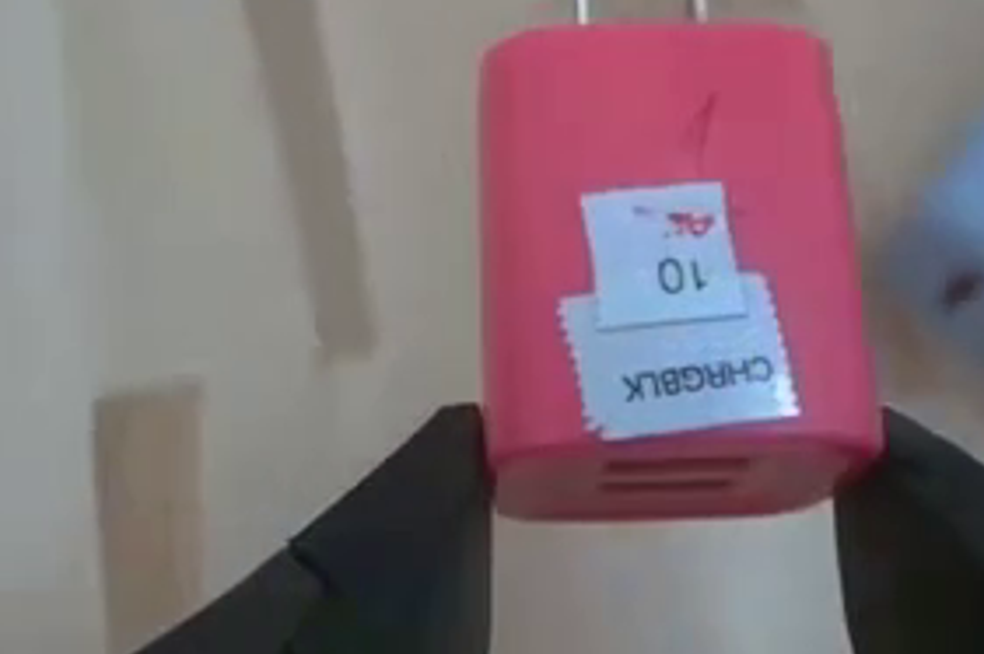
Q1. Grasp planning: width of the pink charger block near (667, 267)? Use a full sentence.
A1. The physical width of the pink charger block near (667, 267) comes out to 3.1 centimetres.

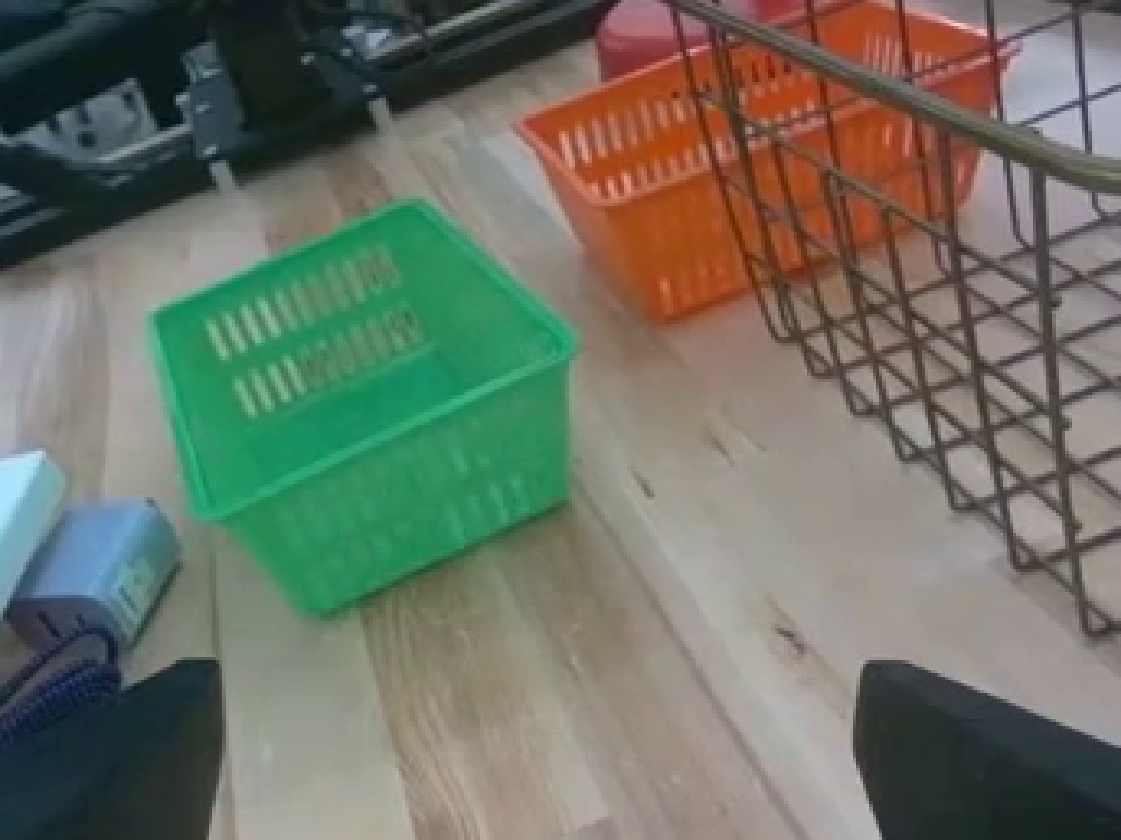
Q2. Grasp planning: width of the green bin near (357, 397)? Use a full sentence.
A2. The physical width of the green bin near (357, 397) comes out to 11.3 centimetres.

